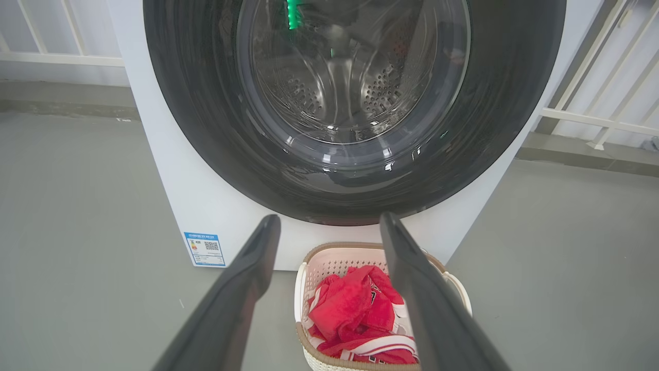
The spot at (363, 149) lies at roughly 43 centimetres from the camera.
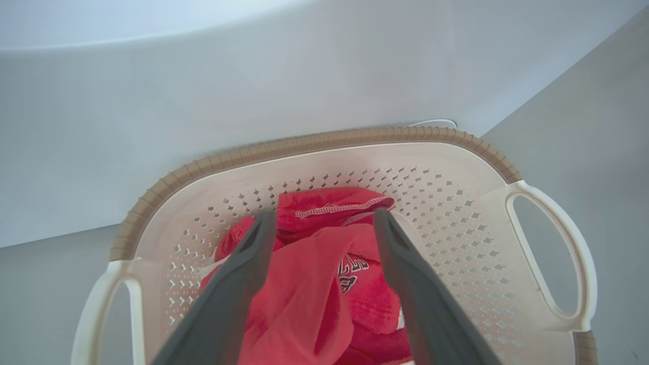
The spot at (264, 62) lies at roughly 12 centimetres from the camera.
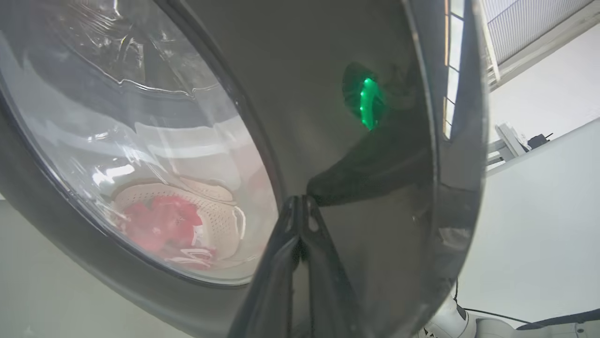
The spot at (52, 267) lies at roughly 48 centimetres from the camera.
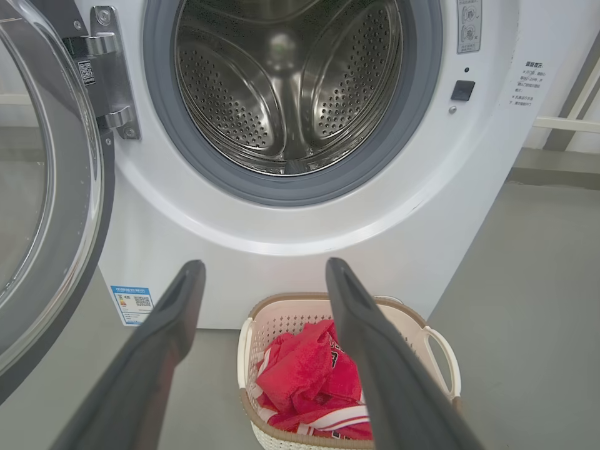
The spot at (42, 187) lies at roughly 25 centimetres from the camera.
